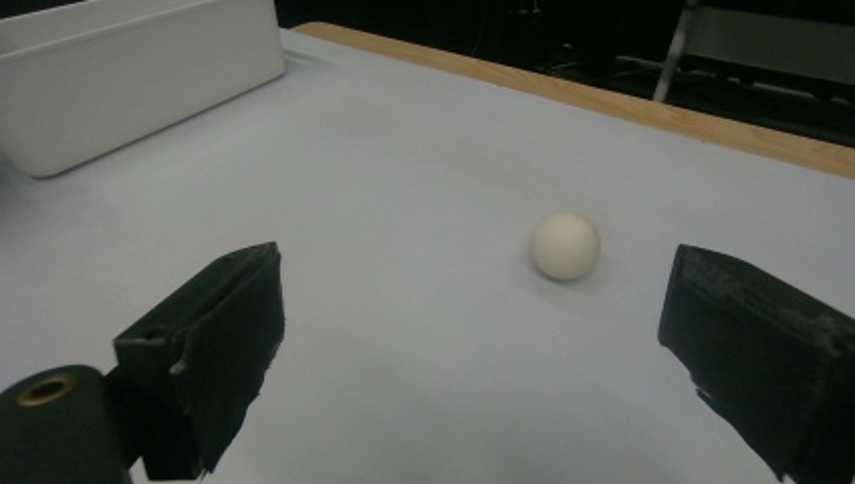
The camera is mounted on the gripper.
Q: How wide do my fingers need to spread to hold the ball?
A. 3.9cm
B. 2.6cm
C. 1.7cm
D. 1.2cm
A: A. 3.9cm
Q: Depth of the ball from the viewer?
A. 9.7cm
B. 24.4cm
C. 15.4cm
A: B. 24.4cm
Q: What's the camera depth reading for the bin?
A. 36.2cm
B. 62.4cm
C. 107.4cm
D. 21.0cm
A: A. 36.2cm
